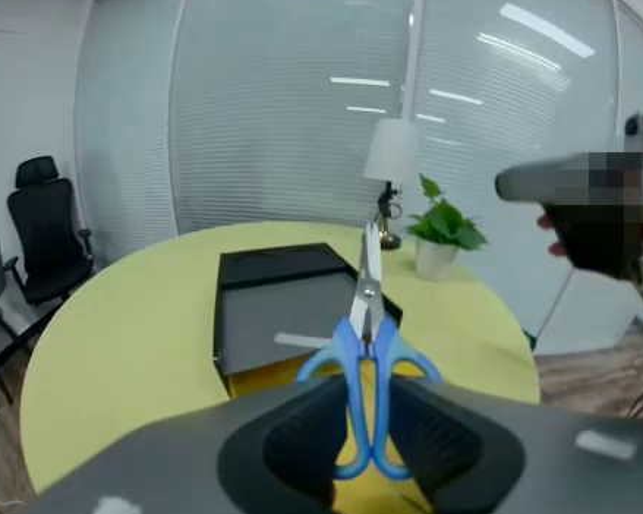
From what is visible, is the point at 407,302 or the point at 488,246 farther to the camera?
the point at 488,246

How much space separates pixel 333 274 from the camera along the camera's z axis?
351mm

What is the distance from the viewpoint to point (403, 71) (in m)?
0.654

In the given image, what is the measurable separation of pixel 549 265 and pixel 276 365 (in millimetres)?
1353

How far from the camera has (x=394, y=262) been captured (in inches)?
21.98

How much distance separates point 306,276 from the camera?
0.339 metres

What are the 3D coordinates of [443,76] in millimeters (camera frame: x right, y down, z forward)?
(431, -700, 627)

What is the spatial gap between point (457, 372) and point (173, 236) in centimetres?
137.3

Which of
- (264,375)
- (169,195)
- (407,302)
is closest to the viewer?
(264,375)

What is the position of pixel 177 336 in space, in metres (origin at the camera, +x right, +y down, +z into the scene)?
(-0.217, 0.114, 0.298)

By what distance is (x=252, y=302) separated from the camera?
0.283 metres

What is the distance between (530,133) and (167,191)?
171.7cm

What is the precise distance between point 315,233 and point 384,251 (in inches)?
10.11

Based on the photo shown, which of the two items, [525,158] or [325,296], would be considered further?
[525,158]

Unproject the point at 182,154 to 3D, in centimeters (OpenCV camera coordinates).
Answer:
(-67.9, -48.9, 95.7)

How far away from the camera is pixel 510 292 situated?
87.8cm

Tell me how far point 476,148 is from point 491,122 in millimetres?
131

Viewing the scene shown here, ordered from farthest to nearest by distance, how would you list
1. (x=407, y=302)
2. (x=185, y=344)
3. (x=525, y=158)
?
(x=525, y=158), (x=407, y=302), (x=185, y=344)

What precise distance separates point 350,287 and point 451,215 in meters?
0.285

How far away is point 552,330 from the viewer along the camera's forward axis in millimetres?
878

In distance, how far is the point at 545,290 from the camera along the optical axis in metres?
0.823

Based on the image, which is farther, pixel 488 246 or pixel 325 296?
pixel 488 246

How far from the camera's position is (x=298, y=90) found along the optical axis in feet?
2.503
